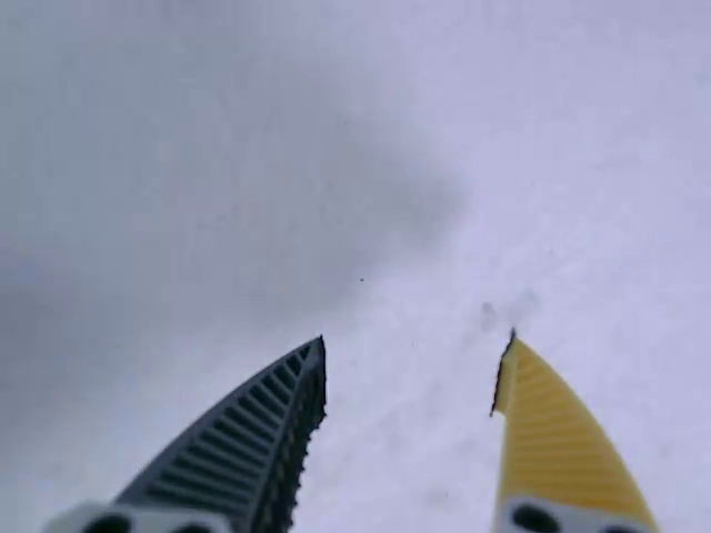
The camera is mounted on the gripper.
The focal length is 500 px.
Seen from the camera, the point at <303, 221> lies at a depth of fifteen centimetres.
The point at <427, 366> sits sixteen centimetres from the camera.
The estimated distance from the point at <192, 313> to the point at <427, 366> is seven centimetres.
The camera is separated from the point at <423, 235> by sixteen centimetres.
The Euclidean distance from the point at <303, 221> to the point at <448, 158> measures five centimetres.
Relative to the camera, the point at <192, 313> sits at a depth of fourteen centimetres.
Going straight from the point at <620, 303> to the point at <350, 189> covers ten centimetres.
